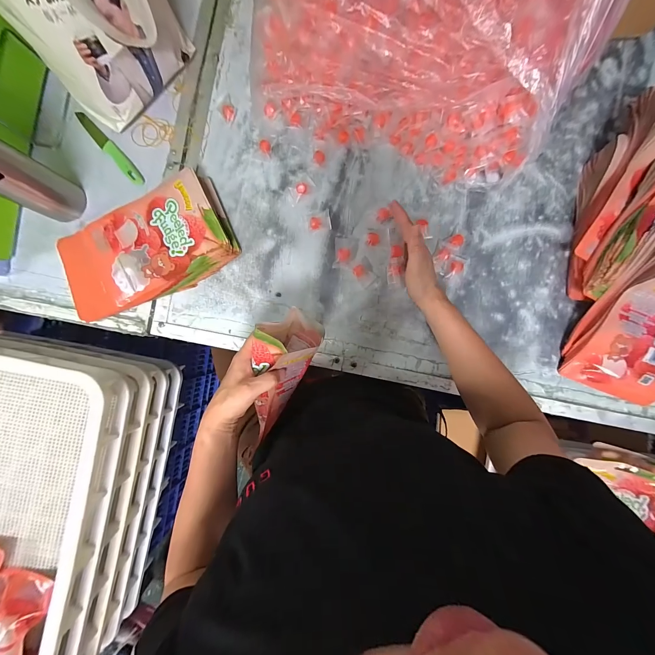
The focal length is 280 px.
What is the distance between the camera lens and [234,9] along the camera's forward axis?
530 millimetres

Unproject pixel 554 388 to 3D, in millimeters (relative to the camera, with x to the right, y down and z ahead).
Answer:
(397, 107, 496)

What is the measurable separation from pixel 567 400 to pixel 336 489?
1.403 feet

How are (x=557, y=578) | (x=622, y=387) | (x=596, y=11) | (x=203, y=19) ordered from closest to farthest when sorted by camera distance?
(x=557, y=578), (x=596, y=11), (x=622, y=387), (x=203, y=19)

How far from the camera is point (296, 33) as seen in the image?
45.2cm

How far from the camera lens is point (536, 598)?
315mm

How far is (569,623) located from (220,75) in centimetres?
92.4

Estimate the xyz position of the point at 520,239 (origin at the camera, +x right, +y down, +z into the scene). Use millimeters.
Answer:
(343, -155, 503)

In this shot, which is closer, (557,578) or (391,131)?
(557,578)

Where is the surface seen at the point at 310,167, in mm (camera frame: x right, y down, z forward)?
(-32, -293, 521)

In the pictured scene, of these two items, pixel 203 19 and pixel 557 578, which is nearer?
pixel 557 578

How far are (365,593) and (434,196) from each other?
633mm

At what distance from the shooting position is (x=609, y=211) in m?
0.44

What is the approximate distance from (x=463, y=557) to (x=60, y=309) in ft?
2.53

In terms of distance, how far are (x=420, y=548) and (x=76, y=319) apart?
69.3cm

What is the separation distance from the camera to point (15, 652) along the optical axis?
0.43m

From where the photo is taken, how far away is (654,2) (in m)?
0.44

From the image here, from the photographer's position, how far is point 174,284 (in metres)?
0.50

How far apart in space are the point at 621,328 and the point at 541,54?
1.339 feet

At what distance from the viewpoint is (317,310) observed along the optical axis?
1.694ft

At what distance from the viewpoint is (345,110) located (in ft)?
1.65

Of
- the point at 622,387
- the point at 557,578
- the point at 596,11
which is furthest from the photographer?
the point at 622,387
